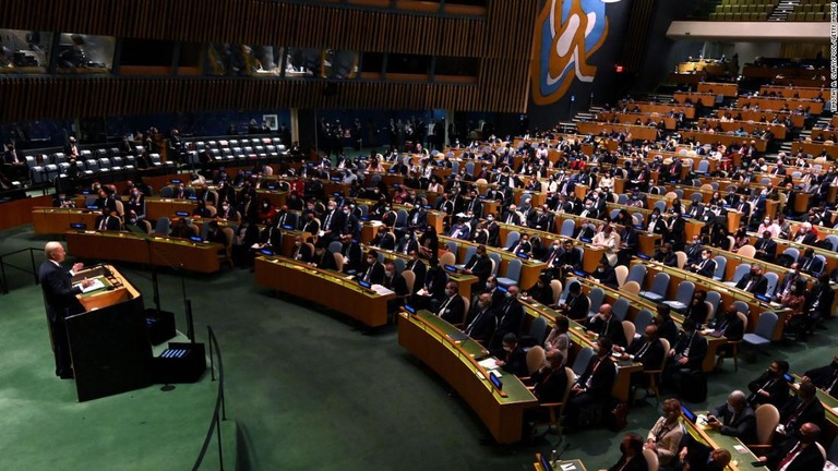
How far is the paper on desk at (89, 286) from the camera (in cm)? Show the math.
Endpoints: (79, 288), (103, 282)
Actual size: about 31.1 cm
Size in pixels = sqrt((103 - 79)^2 + (288 - 282)^2) = 25 px
Focal length: about 620 px
Depth = focal length * actual size / size in pixels = 620 * 31.1 / 25 = 771.3 cm
